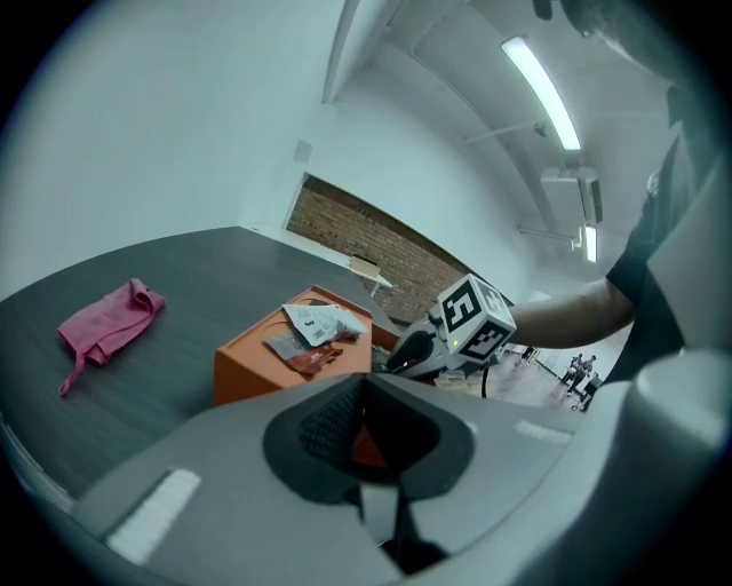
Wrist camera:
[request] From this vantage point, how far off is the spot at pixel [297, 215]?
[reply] 1.734 meters
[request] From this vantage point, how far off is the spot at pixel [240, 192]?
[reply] 0.739 meters
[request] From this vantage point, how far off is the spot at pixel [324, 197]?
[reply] 1.733 meters
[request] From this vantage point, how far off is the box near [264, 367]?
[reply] 0.129 meters
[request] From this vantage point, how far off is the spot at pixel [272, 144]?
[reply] 0.789 meters
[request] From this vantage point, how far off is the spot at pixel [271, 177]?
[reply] 1.069 meters
